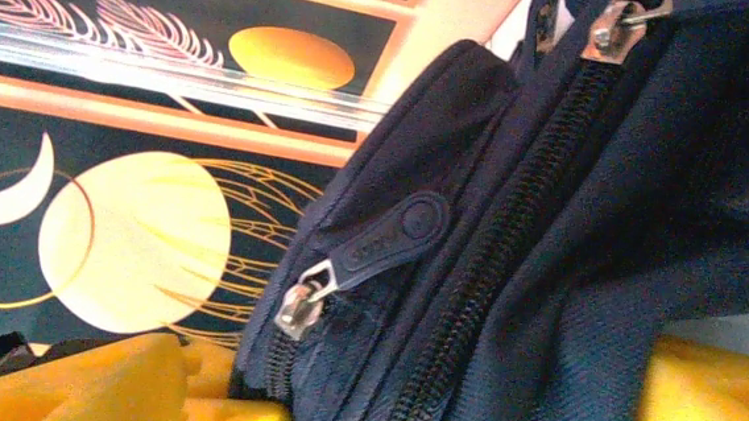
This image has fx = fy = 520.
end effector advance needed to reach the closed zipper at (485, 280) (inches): 1.0
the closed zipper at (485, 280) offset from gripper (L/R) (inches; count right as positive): +0.8
